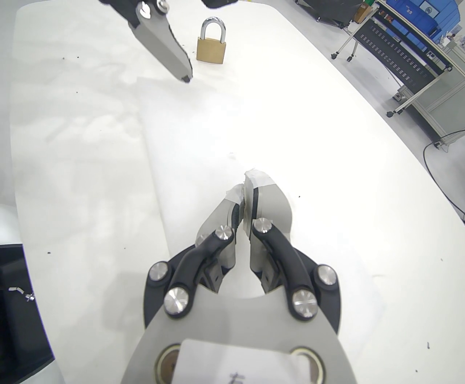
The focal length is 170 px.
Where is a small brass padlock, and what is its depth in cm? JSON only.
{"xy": [210, 50], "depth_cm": 27.2}
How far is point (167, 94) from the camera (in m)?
0.231
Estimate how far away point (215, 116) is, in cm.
23.6
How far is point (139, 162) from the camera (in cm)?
18.2
